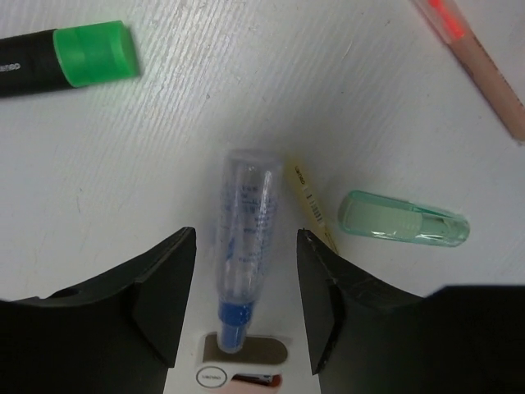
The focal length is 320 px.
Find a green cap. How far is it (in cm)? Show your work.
Location: (95, 53)
Endpoints: (58, 60), (133, 45)
Size in the image = √((133 - 58)² + (60 - 45)²) = 76 px
Actual size ≈ 3.6 cm
Depth = focal length × actual size / size in the image = 320 × 3.6 / 76 = 15.2 cm
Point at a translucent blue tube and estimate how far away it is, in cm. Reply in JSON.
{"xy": [252, 176], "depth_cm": 17.5}
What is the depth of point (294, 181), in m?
0.189
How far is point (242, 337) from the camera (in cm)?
21.3
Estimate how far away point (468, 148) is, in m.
0.194
